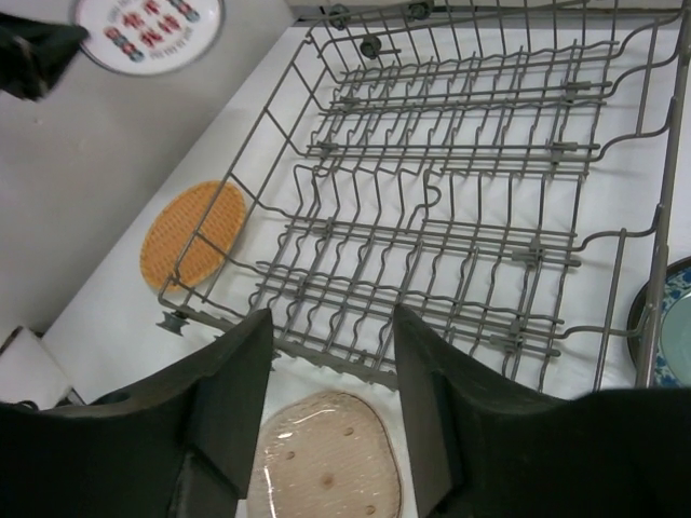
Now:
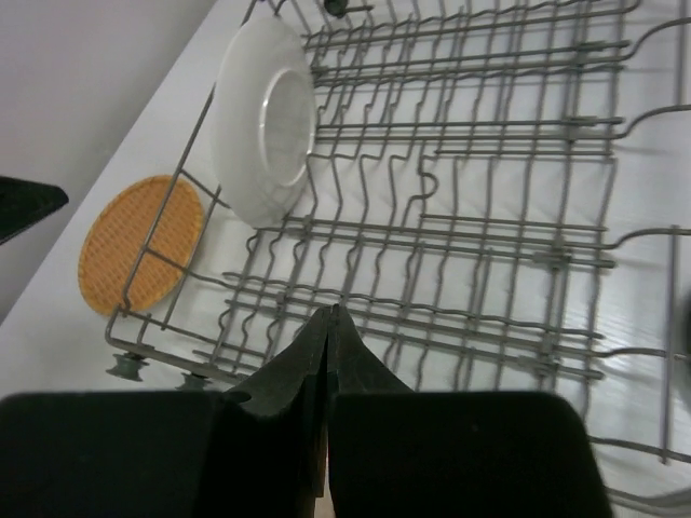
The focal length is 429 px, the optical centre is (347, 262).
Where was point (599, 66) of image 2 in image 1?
[585, 102]
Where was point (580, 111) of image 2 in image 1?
[564, 138]
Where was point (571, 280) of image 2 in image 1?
[543, 275]
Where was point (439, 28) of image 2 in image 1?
[455, 69]
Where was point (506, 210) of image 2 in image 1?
[495, 218]
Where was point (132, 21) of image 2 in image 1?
[204, 57]
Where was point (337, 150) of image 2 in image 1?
[360, 166]
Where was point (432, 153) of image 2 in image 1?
[438, 170]
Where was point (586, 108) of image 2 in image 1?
[571, 136]
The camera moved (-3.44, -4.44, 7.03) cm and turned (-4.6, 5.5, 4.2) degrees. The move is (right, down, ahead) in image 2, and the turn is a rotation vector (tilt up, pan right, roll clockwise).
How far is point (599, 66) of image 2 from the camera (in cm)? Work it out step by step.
Same point in image 1: (585, 102)
Lens distortion: small
Corrected for the turn = (585, 102) rotated by (4.6, -5.5, -4.2) degrees = (528, 54)
Parallax in x = 528 - 599 = -71 px
Pixels from centre = 528 - 347 = 181 px
Depth = (focal length * move right - pixels from centre * move ahead) / parallax = (429 * (-3.44) - 181 * 7.03) / (-71) = (-1475.76 - 1272.43) / (-71) = -2748.19 / (-71) = 38.7 cm
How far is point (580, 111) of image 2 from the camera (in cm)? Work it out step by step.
Same point in image 1: (564, 138)
Lens distortion: small
Corrected for the turn = (564, 138) rotated by (4.6, -5.5, -4.2) degrees = (509, 92)
Parallax in x = 509 - 580 = -71 px
Pixels from centre = 509 - 347 = 162 px
Depth = (focal length * move right - pixels from centre * move ahead) / parallax = (429 * (-3.44) - 162 * 7.03) / (-71) = (-1475.76 - 1138.86) / (-71) = -2614.62 / (-71) = 36.8 cm
